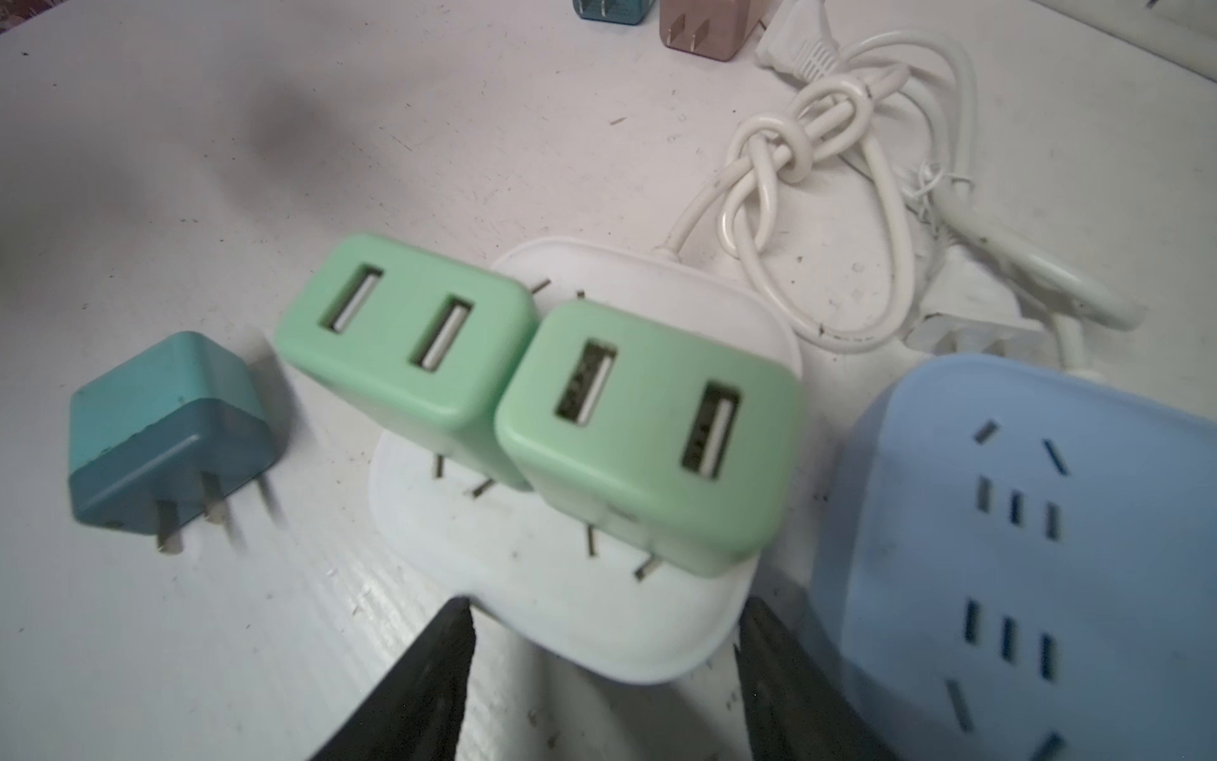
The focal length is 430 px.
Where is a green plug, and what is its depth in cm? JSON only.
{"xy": [407, 328], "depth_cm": 7.2}
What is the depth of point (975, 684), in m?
0.078
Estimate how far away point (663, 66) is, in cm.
21.6
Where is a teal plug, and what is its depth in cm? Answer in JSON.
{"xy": [171, 437], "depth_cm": 12.0}
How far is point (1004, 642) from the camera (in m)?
0.081
